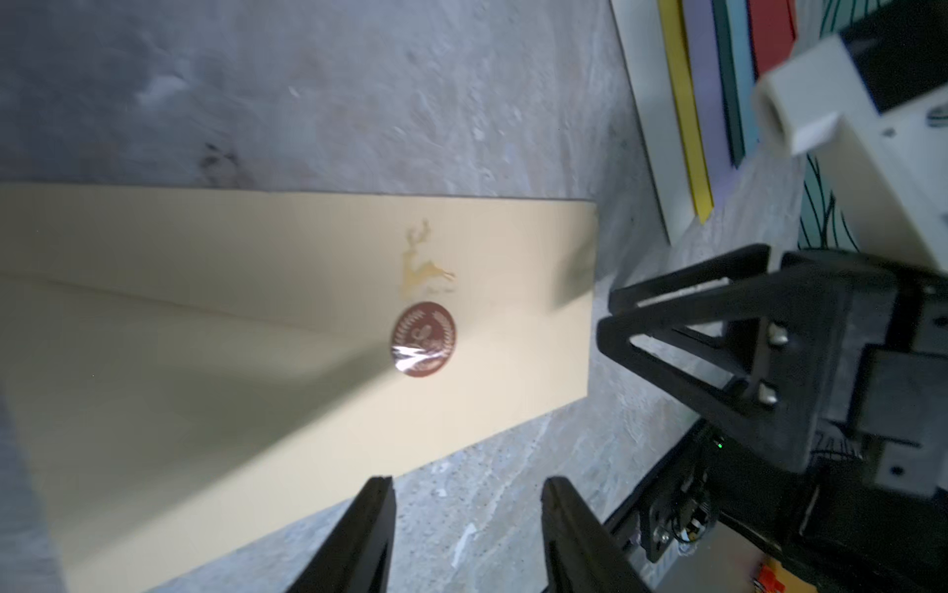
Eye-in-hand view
Operator: To move the view from the maroon seal over to the envelope, should the frame pan right or left?
1. right
2. left
Robot: 2
Operator: After rotating the picture a whole turn, is the maroon seal on the left or right of the envelope?
1. right
2. left
Robot: 1
